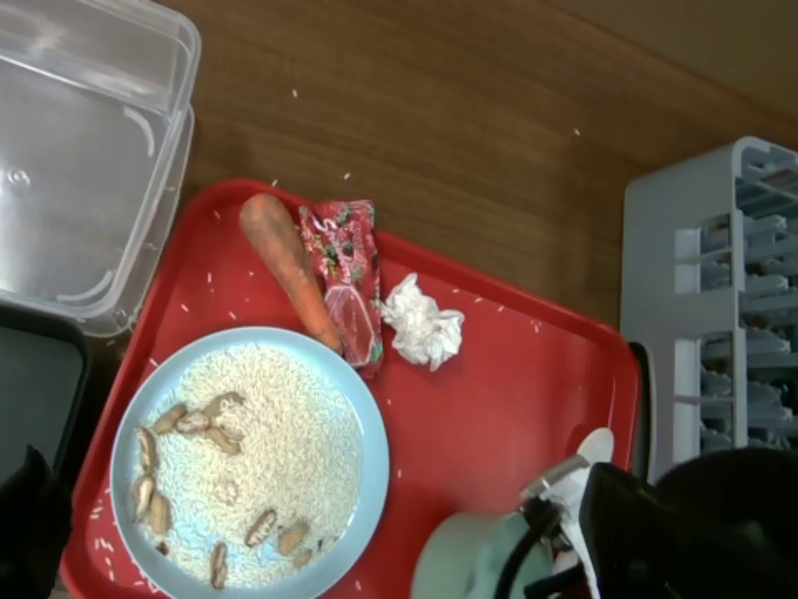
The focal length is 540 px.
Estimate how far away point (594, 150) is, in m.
0.516
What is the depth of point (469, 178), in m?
0.469
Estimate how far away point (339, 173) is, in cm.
43.3
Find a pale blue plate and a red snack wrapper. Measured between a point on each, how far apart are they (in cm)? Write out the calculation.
Pale blue plate: at (326, 571), depth ≈ 36.5 cm
Red snack wrapper: at (336, 223), depth ≈ 39.9 cm
Offset across the image ≈ 24.1 cm
Depth offset = 39.9 - 36.5 = 3.4 cm
Total distance = sqrt(offset across the image^2 + depth offset^2) = sqrt(24.1^2 + 3.4^2) = 24.3 cm
